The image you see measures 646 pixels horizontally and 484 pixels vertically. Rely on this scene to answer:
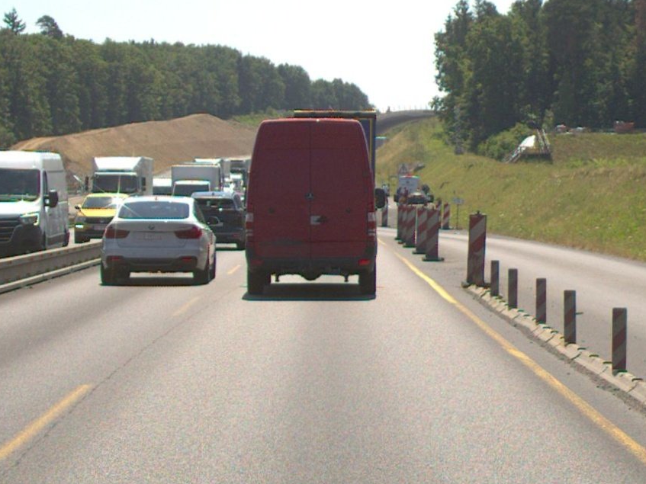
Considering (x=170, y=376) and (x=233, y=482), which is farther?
(x=170, y=376)

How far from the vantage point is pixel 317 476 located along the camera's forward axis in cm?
1418

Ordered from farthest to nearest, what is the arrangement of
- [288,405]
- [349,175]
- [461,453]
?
[349,175] > [288,405] > [461,453]

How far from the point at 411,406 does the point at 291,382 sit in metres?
2.20

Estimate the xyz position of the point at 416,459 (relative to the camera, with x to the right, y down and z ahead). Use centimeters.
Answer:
(54, 124, 1498)

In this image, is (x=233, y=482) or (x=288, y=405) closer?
(x=233, y=482)

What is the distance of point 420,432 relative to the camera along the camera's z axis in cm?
1657

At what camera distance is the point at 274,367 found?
887 inches

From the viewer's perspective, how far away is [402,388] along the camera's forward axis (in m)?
20.3

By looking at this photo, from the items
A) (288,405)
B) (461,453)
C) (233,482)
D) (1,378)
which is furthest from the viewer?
(1,378)

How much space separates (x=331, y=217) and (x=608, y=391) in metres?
18.0

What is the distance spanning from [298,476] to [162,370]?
842 centimetres

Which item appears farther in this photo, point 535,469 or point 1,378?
point 1,378

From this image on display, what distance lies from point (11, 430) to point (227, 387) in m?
3.90

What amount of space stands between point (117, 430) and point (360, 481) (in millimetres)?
3126

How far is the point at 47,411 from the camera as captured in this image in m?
17.9

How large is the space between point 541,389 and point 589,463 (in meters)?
5.46

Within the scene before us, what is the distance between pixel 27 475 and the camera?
14070 mm

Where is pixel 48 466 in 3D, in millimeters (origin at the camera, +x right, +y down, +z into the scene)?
(-1528, 1240, 14575)

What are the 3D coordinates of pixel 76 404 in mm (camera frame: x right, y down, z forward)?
(-1756, 1150, 18650)

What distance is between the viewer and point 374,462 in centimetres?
1475

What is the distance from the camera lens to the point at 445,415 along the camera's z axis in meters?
18.0

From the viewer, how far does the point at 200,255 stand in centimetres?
4256
